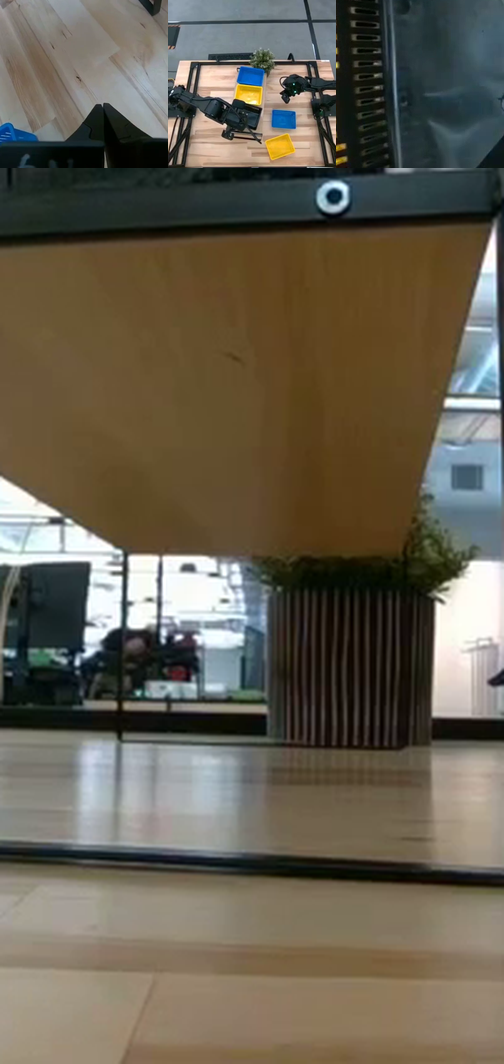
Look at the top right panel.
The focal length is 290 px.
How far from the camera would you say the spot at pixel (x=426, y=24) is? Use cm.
Roughly 16.7 cm.

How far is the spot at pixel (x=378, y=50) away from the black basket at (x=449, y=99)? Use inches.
About 1.9 in.

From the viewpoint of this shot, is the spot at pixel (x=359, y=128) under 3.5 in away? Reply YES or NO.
NO.

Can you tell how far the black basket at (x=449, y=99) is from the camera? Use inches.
Estimated at 6.4 in.

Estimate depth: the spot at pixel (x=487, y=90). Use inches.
Approximately 6.0 in.

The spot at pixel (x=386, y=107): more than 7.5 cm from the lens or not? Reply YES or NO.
YES.

